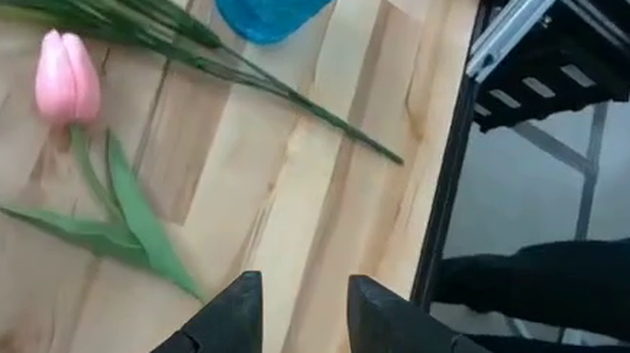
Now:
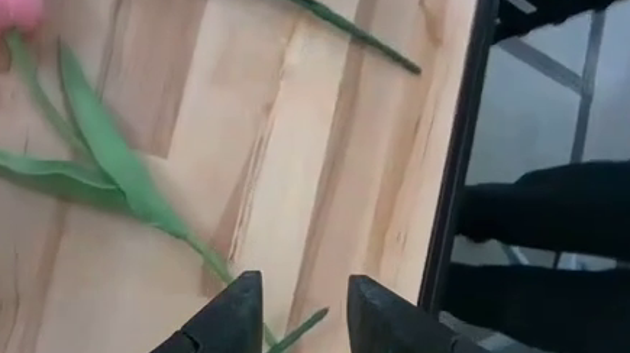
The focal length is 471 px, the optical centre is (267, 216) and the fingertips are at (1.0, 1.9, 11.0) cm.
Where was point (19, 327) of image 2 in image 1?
out of view
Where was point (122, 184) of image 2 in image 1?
[145, 244]
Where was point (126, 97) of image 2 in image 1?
[156, 175]
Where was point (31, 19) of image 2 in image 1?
[90, 116]
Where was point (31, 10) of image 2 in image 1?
[91, 110]
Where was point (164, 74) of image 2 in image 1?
[187, 157]
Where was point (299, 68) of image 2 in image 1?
[298, 155]
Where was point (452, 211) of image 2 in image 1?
[429, 281]
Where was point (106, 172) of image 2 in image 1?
[133, 234]
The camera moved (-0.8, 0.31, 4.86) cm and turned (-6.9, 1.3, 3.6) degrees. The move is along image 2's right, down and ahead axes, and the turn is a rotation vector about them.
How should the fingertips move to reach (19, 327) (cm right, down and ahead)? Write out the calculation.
Match in image 1: out of view, so can't triangulate
Depth ≈ 20.3 cm
Right of the camera ≈ -10.8 cm
Down from the camera ≈ 4.9 cm
Offset = (right, down, depth) - fingertips = (-10.8, 4.9, 20.3) - (1.0, 1.9, 11.0) = (-11.8, 3.0, 9.3) cm
Between the fingers? no
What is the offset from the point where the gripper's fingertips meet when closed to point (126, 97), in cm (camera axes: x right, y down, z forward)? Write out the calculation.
Match in image 1: (156, 175)
Lens distortion: small
Without the rotation = (156, 175) rotated by (6.9, -1.3, -3.6) degrees = (138, 124)
Shift in y = 124 - 97 = 27 px
Pixels from centre = 124 - 216 = -92 px
Depth = (focal length * move down - pixels from centre * move ahead) / shift = (471 * 0.31 - (-92) * 4.86) / 27 = (146.01 - (-447.12)) / 27 = 593.13 / 27 = 22.0 cm
Right of the camera = (x - centre x) * depth / focal length = (126 - 267) * 22.0 / 471 = -6.6 cm
Down from the camera = (y - centre y) * depth / focal length = (97 - 216) * 22.0 / 471 = -5.6 cm
Offset = (right, down, depth) - fingertips = (-6.6, -5.6, 22.0) - (1.0, 1.9, 11.0) = (-7.6, -7.5, 11.0) cm
Between the fingers? no
